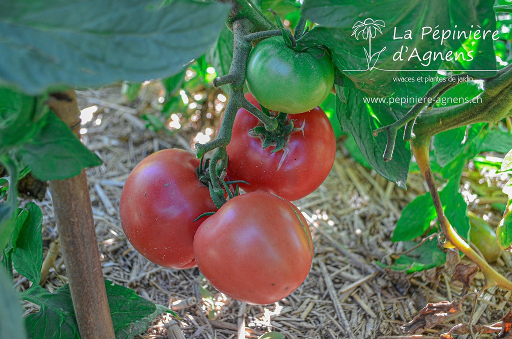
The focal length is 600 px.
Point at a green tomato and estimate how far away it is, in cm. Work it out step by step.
Pixel: (289, 76)
Edges: (247, 68), (333, 84)
Size in the image = sqrt((333 - 247)^2 + (84 - 68)^2) = 87 px
True size ≈ 5.3 cm
Depth = focal length * true size / size in the image = 600 * 5.3 / 87 = 36.6 cm
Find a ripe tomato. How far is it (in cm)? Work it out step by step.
Pixel: (164, 207)
Edges: (163, 266), (166, 150)
Size in the image = sqrt((166 - 163)^2 + (266 - 150)^2) = 116 px
True size ≈ 7.4 cm
Depth = focal length * true size / size in the image = 600 * 7.4 / 116 = 38.3 cm
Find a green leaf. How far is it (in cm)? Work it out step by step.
Pixel: (364, 129)
Edges: (339, 86), (405, 187)
Size in the image = sqrt((405 - 339)^2 + (187 - 86)^2) = 121 px
True size ≈ 8.4 cm
Depth = focal length * true size / size in the image = 600 * 8.4 / 121 = 41.7 cm
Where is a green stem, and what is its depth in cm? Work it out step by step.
Pixel: (232, 104)
Edges: (219, 199), (242, 1)
Size in the image = sqrt((242 - 219)^2 + (199 - 1)^2) = 199 px
True size ≈ 12.5 cm
Depth = focal length * true size / size in the image = 600 * 12.5 / 199 = 37.7 cm
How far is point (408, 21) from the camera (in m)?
0.344
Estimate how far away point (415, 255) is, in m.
0.502
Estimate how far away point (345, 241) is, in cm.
55.1
